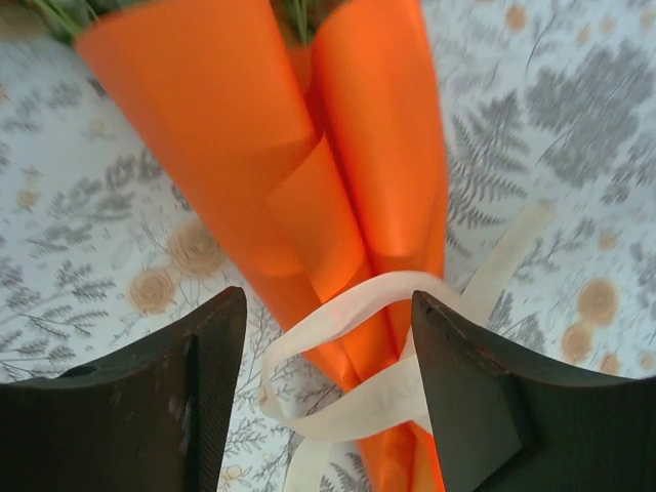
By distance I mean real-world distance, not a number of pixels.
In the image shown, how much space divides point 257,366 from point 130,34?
210 millimetres

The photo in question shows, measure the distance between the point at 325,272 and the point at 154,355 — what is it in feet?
0.42

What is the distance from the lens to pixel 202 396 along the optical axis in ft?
0.33

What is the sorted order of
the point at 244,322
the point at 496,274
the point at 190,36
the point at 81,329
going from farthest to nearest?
the point at 496,274 → the point at 81,329 → the point at 190,36 → the point at 244,322

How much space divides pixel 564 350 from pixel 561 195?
0.422 ft

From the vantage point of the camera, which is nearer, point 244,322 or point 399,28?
point 244,322

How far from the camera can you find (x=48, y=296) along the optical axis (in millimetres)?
254

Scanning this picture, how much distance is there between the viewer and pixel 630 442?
0.148 ft

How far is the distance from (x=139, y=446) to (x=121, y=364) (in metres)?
0.02

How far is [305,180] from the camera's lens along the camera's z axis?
0.606 feet

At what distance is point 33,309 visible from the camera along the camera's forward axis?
25.2cm

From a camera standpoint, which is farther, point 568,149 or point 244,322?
point 568,149

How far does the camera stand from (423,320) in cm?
12.7

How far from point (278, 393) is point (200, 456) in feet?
0.61

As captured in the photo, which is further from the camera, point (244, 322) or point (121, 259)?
point (121, 259)

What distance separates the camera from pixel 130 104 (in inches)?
8.71

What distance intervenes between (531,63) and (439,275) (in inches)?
8.77

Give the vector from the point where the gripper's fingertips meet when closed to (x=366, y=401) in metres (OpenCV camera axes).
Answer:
(0.018, 0.051, 0.031)

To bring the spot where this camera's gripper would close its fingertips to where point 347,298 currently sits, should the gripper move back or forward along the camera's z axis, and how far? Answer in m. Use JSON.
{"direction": "forward", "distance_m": 0.046}

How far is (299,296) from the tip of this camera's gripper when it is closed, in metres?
0.08

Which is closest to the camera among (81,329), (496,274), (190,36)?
(190,36)

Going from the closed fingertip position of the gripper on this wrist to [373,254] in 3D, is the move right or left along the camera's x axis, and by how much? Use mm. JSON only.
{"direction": "right", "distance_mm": 26}

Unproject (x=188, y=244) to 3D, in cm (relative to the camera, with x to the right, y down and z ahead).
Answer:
(-9.3, -0.2, 27.3)

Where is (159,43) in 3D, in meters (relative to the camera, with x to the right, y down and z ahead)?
(-0.079, -0.097, 0.190)

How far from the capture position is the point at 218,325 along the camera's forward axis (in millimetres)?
114

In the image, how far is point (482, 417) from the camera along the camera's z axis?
0.262 ft

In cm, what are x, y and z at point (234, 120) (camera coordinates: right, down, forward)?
(-4.5, -6.3, 19.8)
